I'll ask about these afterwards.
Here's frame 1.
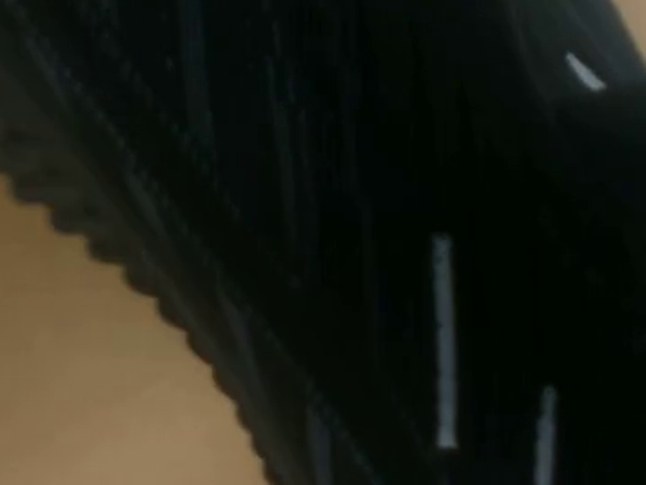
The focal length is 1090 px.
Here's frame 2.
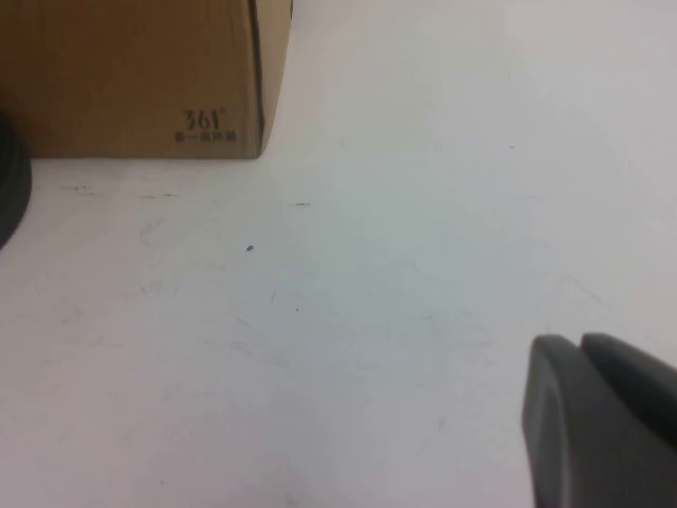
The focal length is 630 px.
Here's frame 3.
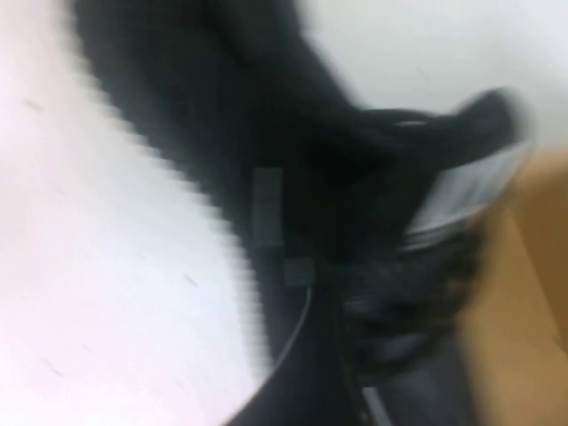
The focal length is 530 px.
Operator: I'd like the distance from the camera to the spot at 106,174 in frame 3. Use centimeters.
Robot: 47.5cm.
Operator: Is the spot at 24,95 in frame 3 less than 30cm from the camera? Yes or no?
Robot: No.
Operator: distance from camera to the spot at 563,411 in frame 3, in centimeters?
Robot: 50.8cm.
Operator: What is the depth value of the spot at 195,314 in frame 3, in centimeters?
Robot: 45.6cm.
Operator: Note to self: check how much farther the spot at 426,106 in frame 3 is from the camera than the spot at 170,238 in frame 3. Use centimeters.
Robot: 12.6cm.
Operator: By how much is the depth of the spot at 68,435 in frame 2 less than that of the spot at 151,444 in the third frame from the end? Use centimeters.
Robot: 9.1cm.
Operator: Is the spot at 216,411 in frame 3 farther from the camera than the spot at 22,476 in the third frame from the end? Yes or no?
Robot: Yes.
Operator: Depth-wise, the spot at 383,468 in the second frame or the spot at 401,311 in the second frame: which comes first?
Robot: The spot at 383,468 in the second frame.
